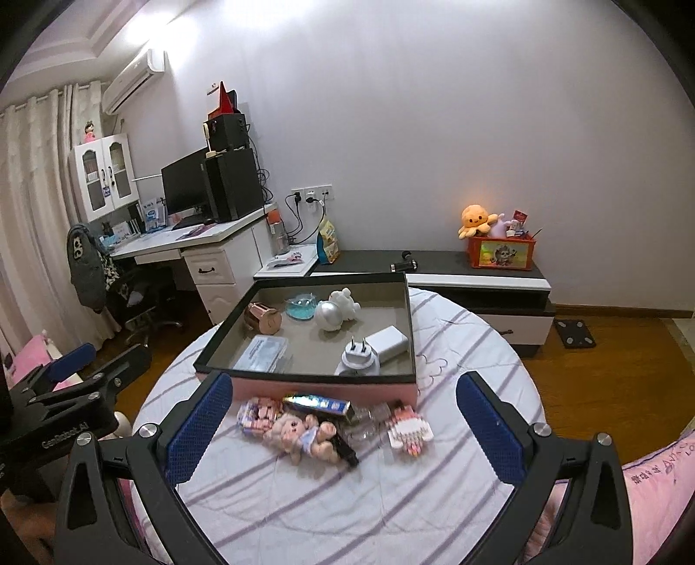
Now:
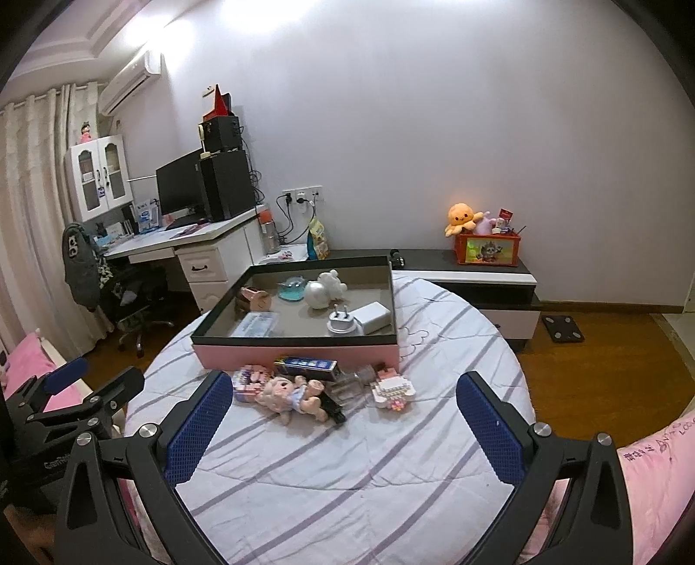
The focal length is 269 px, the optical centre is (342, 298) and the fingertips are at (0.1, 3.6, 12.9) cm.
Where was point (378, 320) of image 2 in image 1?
[394, 348]
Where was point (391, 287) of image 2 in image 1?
[408, 307]
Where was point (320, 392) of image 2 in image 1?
[333, 436]
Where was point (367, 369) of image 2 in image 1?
[382, 408]
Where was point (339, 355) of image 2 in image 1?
[353, 394]
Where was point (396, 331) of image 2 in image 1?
[413, 360]
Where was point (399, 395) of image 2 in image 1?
[415, 439]
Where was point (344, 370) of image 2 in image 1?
[358, 409]
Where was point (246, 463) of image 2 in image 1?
[256, 504]
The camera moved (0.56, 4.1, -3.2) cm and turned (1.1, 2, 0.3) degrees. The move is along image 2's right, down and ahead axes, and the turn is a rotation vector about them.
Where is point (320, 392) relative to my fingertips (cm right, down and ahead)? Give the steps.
Same point in image 1: (333, 436)
Lens distortion: too large to triangulate
Estimated depth ≈ 26.0 cm
Right of the camera ≈ -2.2 cm
Down from the camera ≈ 9.5 cm
Offset = (right, down, depth) - fingertips = (-2.2, 9.5, 26.0) - (0.1, 3.6, 12.9) = (-2.3, 5.9, 13.1) cm
Between the fingers? no
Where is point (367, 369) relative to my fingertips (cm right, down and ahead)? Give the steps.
Same point in image 1: (382, 408)
Lens distortion: too large to triangulate
Estimated depth ≈ 29.6 cm
Right of the camera ≈ 2.8 cm
Down from the camera ≈ 8.0 cm
Offset = (right, down, depth) - fingertips = (2.8, 8.0, 29.6) - (0.1, 3.6, 12.9) = (2.7, 4.4, 16.7) cm
Between the fingers? no
